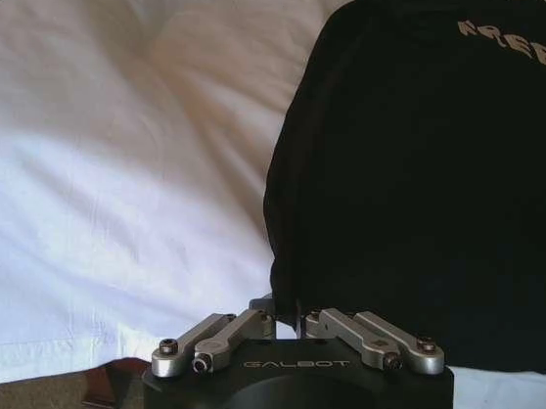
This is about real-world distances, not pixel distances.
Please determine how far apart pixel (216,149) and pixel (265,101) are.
Straight line: 0.074 m.

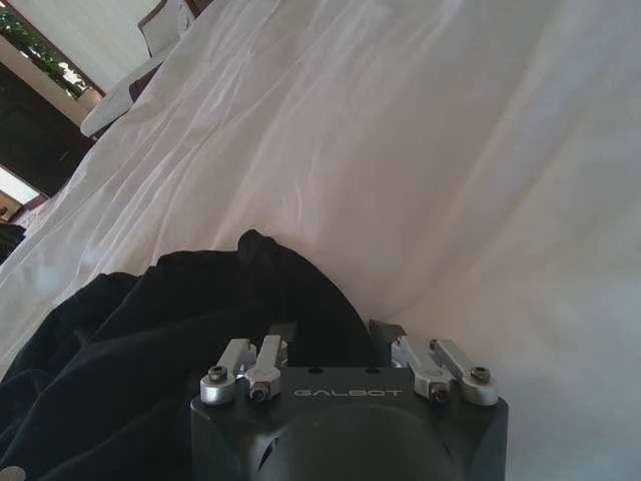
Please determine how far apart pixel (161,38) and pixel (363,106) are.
Straight line: 3.604 m.

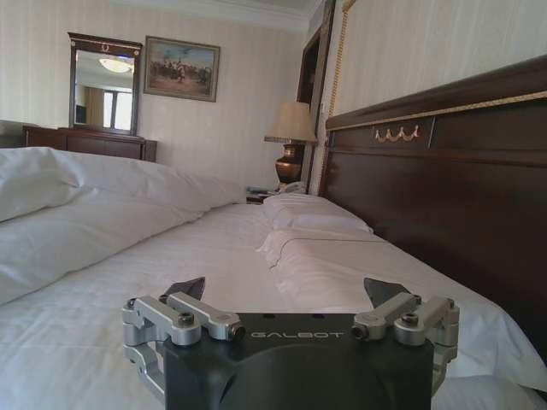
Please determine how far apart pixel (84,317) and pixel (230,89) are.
Straight line: 3.533 m.

